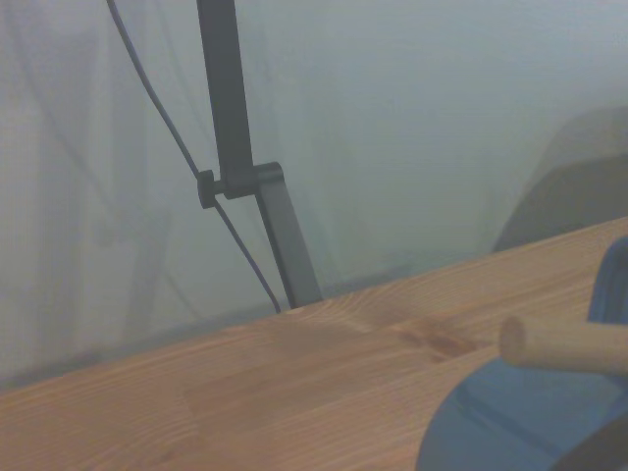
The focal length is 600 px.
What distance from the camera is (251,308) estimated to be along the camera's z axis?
0.848 meters

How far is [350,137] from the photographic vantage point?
0.758m

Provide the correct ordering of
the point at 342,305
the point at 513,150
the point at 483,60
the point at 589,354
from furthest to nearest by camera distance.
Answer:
the point at 513,150
the point at 483,60
the point at 342,305
the point at 589,354

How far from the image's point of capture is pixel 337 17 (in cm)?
65.9

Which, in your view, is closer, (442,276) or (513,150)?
(442,276)

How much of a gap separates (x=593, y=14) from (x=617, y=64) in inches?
4.44

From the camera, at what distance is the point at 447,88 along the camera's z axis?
779mm

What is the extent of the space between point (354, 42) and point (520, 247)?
306 mm

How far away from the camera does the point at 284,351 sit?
1.359 ft

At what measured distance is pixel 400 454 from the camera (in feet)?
1.141

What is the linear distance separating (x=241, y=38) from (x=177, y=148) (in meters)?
0.138

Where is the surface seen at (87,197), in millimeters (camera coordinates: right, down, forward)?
(-242, -45, 656)

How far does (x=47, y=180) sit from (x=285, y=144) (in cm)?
26.4

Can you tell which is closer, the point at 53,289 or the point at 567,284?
the point at 567,284

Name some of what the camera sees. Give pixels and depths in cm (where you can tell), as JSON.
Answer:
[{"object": "mug", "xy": [529, 418]}, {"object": "table planks", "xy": [245, 392], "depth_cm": 38.3}]

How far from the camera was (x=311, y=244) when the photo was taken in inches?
32.72

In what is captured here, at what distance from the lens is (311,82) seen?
2.267 ft

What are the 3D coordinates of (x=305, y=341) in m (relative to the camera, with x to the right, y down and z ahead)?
(-0.005, 0.073, 0.424)
